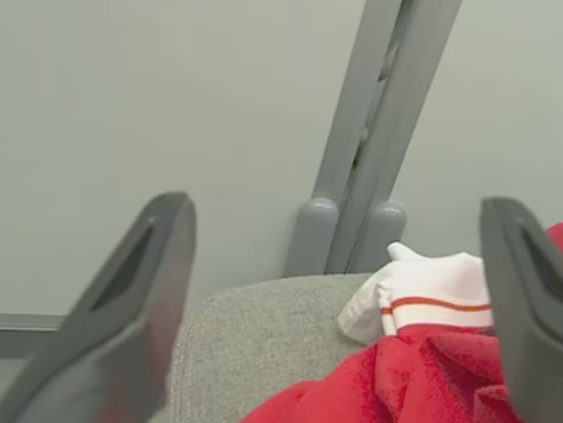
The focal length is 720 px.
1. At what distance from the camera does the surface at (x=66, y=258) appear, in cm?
66
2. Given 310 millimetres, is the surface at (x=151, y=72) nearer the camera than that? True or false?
False.
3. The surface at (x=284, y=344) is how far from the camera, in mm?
352
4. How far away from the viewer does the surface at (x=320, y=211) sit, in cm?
67
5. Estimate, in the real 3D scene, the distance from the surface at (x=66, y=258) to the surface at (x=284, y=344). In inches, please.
15
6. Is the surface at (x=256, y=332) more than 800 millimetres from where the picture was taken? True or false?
False.
